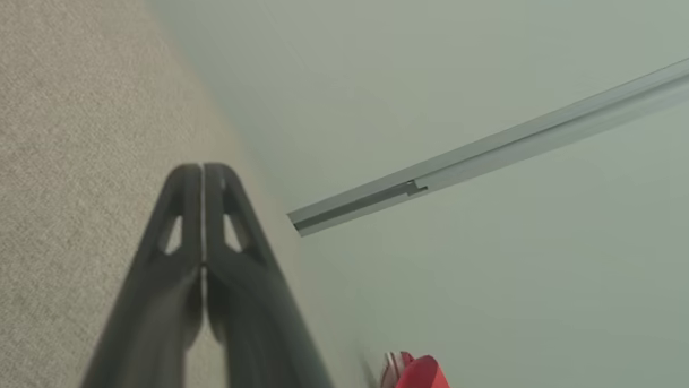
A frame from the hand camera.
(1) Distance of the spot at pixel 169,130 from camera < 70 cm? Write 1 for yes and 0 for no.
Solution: 1
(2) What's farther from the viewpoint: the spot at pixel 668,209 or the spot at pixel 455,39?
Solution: the spot at pixel 668,209
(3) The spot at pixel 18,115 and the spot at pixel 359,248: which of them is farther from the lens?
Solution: the spot at pixel 359,248
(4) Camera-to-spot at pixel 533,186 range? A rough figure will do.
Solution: 103 cm
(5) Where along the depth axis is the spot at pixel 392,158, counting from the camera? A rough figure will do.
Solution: 96 cm
